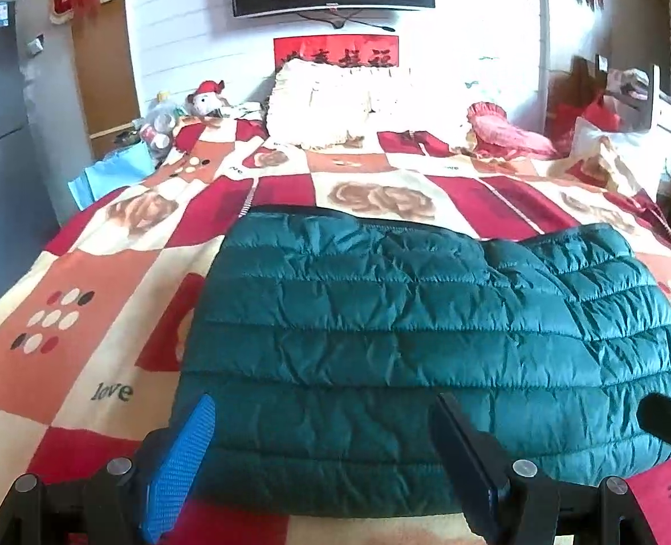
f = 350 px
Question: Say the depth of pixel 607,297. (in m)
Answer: 0.257 m.

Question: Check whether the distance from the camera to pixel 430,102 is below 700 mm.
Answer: No.

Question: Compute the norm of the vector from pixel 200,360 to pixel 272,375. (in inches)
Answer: 2.1 in.

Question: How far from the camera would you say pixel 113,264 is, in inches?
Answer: 19.6 in.

